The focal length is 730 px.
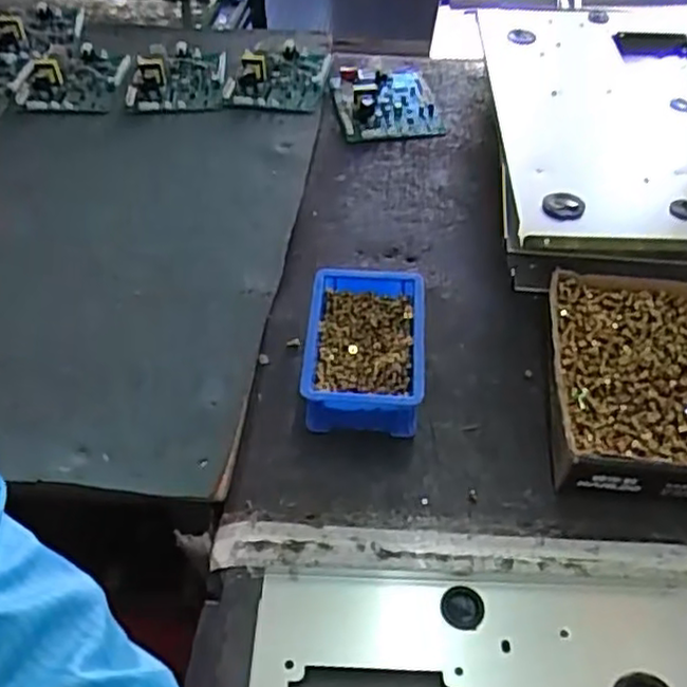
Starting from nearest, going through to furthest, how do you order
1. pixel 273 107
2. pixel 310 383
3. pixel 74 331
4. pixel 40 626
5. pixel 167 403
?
1. pixel 40 626
2. pixel 310 383
3. pixel 167 403
4. pixel 74 331
5. pixel 273 107

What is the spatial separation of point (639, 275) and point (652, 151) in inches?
15.26

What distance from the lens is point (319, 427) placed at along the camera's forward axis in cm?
62.0

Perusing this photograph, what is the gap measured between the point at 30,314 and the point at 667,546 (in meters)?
0.628

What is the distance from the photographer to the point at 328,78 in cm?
98.0

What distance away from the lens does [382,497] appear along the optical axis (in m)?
0.584

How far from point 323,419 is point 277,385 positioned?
74mm

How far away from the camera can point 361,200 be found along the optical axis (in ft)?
2.767

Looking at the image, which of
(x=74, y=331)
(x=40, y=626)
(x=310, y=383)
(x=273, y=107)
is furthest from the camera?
(x=273, y=107)

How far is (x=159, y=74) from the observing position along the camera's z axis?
1015 millimetres

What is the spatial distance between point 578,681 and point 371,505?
0.622ft

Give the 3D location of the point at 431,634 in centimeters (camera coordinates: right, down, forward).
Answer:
(6.0, 19.6, 49.5)

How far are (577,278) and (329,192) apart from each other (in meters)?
0.310

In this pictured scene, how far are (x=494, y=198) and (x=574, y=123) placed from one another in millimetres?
192

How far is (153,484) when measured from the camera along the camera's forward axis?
0.595m

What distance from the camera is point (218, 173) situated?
35.28 inches

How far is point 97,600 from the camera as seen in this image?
1.117 feet

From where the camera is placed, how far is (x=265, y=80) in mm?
978

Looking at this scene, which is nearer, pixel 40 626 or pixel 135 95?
pixel 40 626

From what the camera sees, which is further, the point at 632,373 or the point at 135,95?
the point at 135,95

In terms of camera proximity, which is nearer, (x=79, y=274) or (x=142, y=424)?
(x=142, y=424)

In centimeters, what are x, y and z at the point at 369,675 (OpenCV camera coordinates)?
(1.7, 21.8, 48.2)

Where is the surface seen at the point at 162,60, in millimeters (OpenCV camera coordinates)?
(-254, -396, 1029)
